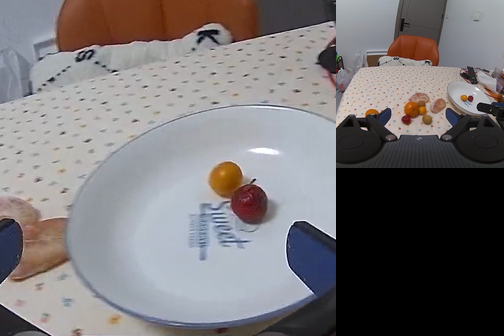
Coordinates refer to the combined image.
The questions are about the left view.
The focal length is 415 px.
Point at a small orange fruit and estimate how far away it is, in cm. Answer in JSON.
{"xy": [224, 176], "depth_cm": 28.7}
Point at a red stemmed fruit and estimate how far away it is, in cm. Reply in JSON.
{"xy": [249, 202], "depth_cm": 26.3}
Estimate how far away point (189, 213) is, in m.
0.295
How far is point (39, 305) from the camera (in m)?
0.257
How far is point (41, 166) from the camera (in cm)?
42.1
